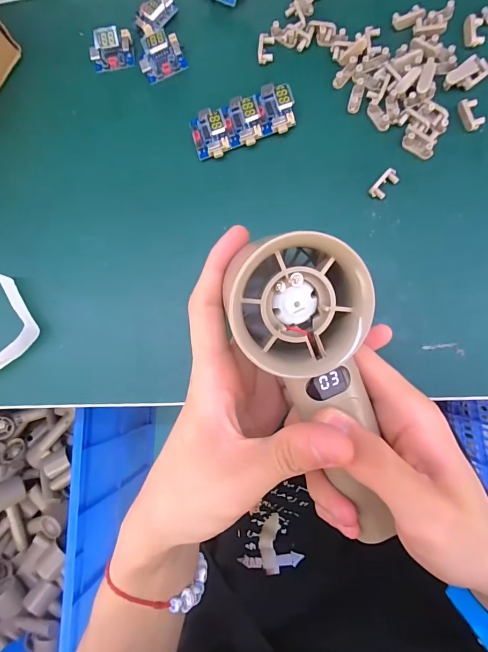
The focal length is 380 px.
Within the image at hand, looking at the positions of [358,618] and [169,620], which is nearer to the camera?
[169,620]

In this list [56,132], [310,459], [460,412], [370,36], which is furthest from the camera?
[460,412]

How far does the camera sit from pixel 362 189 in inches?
9.23

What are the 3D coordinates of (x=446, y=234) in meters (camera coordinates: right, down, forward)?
(0.122, -0.055, 0.229)

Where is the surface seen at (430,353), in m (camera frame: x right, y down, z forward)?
(0.107, 0.016, 0.219)

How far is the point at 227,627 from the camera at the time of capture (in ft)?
1.068

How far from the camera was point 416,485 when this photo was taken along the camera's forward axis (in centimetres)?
15.4

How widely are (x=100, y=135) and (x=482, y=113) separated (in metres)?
0.245

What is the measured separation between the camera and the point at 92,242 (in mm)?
276

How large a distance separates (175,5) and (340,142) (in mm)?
153

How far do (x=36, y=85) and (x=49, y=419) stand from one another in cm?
78.6

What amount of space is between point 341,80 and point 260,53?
0.185 feet

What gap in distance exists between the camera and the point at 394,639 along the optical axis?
0.944 feet

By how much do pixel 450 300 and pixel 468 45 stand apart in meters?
0.154

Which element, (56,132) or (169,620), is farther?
(56,132)

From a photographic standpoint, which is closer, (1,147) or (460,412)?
(1,147)

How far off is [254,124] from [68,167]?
136mm

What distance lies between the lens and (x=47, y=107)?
274 millimetres

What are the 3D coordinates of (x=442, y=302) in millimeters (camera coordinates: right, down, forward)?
(118, -14, 225)

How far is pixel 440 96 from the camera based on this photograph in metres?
0.232

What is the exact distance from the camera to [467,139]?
0.742ft

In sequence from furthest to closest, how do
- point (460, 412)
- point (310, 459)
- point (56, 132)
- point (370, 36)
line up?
point (460, 412) > point (56, 132) > point (370, 36) > point (310, 459)

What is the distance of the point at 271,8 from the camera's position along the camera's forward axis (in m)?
0.251
